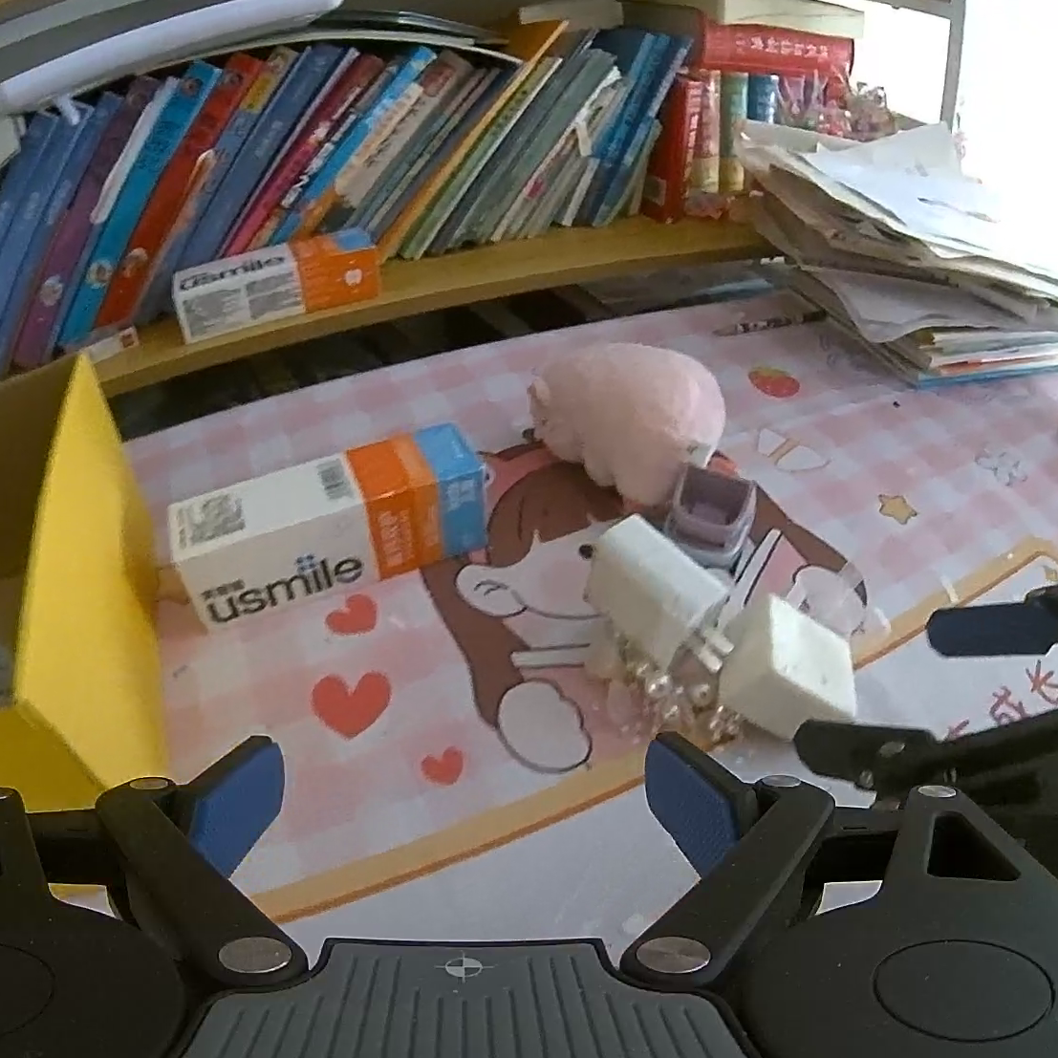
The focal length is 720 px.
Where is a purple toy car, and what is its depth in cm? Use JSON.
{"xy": [714, 512], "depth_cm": 32.5}
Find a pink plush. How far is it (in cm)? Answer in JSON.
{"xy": [633, 417], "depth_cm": 33.5}
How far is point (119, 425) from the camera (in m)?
0.514
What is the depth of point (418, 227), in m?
0.528
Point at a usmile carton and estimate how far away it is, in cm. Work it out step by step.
Location: (322, 527)
Edges: (177, 570), (487, 478)
Size in the image = sqrt((487 - 177)^2 + (570 - 478)^2) = 323 px
True size: about 14.8 cm
Distance = focal length * true size / size in the image = 720 * 14.8 / 323 = 33.0 cm
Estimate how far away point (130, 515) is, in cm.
33.7
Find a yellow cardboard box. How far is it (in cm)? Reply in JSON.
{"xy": [83, 584], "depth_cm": 23.9}
